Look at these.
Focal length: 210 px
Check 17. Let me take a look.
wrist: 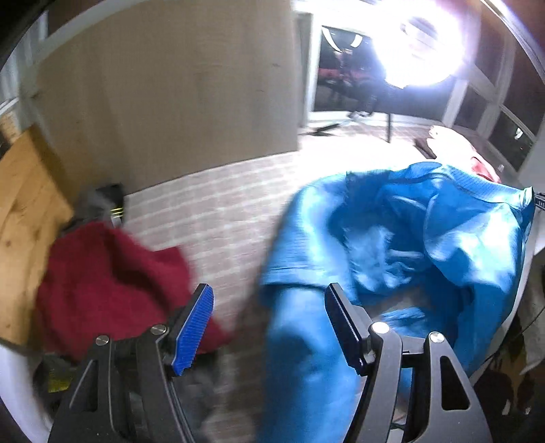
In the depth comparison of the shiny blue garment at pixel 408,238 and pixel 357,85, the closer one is the shiny blue garment at pixel 408,238.
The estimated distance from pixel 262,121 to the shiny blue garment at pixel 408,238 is 36 centimeters.
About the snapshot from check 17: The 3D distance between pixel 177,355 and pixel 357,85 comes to 75 centimeters.
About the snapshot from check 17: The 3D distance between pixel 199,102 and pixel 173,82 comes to 7 centimeters.
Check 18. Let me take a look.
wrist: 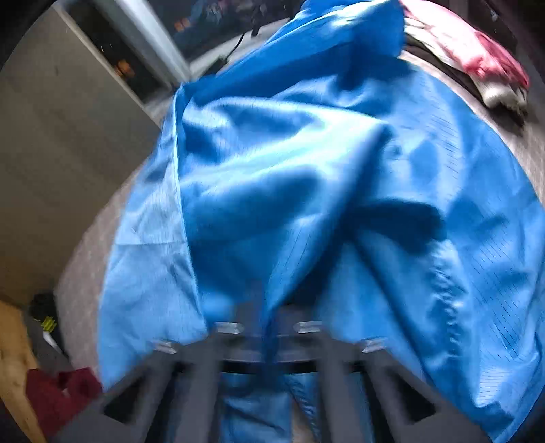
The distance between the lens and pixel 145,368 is 5 centimeters.
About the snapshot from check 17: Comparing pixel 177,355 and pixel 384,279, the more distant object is pixel 384,279.
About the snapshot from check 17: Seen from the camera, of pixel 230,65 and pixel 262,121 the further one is pixel 262,121.
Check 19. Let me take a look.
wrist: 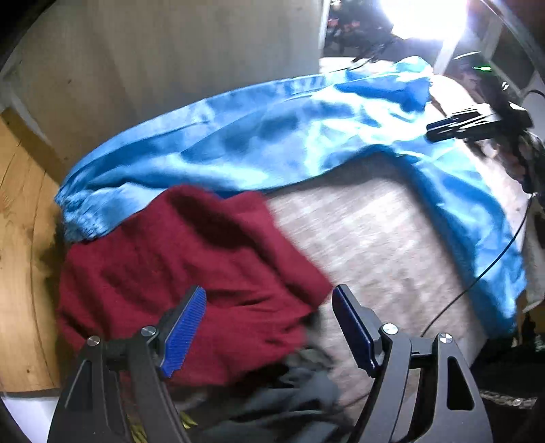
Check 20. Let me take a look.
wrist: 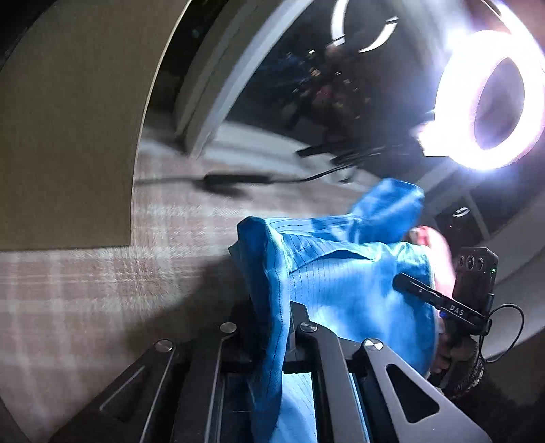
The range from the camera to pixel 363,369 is 6 centimeters.
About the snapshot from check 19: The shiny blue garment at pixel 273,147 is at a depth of 31 centimeters.
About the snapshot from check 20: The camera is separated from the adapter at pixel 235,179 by 21 centimeters.
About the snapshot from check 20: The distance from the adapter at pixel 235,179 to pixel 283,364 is 18 centimeters.
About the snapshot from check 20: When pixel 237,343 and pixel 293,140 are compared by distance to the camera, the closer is pixel 237,343.
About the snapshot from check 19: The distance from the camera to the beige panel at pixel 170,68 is 25 centimeters.
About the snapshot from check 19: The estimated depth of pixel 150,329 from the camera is 7 centimeters.
